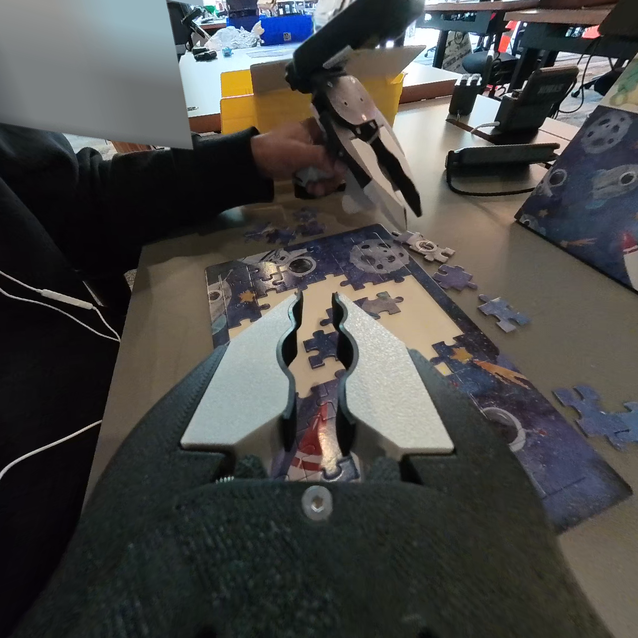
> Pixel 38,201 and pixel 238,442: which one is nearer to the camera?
Pixel 238,442.
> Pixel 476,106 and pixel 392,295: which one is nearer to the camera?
Pixel 392,295.
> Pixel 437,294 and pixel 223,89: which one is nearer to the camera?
Pixel 437,294.
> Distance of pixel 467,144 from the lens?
About 47.5 cm.
